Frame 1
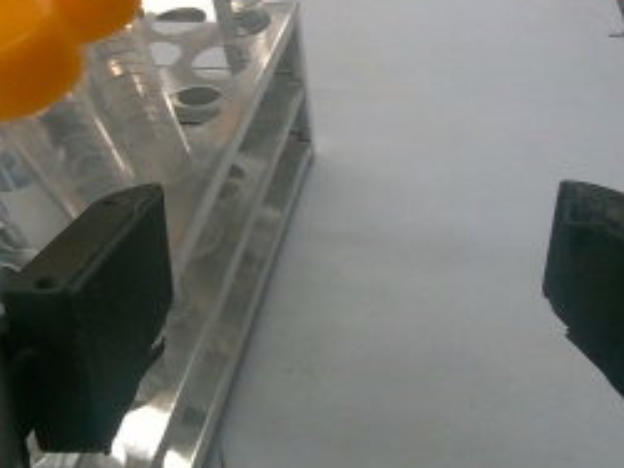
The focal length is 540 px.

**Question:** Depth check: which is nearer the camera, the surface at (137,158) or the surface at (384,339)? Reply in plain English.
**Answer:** The surface at (137,158) is nearer the lens.

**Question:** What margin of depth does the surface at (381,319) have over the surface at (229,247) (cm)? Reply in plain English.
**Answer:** 2.8 cm farther.

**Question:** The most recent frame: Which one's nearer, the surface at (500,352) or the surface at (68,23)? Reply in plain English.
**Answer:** The surface at (68,23), by the look of it.

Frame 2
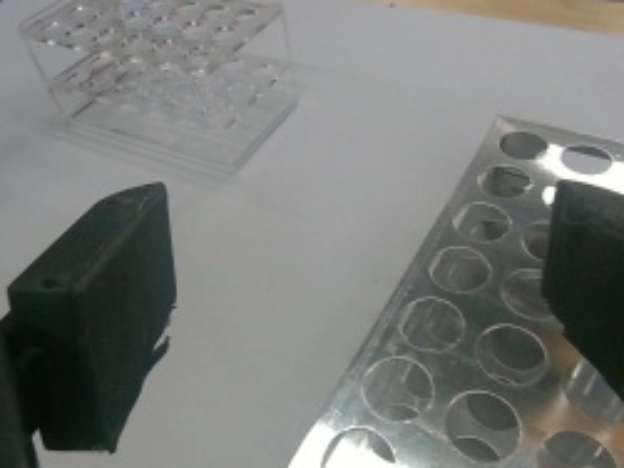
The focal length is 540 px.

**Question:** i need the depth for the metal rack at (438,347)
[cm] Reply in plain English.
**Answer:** 15.5 cm from the camera.

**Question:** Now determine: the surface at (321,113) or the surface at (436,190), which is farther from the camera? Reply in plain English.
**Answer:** Probably the surface at (321,113).

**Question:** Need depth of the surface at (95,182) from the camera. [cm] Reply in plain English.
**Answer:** 34.3 cm, roughly.

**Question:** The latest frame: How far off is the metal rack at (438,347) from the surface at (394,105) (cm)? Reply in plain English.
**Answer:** Around 24.1 cm, point to point.

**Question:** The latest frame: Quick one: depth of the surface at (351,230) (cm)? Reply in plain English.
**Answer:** Roughly 29.2 cm.

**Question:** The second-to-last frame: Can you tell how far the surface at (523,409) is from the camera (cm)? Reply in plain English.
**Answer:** 16.7 cm from the camera.

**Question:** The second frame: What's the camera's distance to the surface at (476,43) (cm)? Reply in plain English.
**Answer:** Approximately 40.7 cm.

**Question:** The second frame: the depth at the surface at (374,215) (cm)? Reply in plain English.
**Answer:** Depth: 29.6 cm.

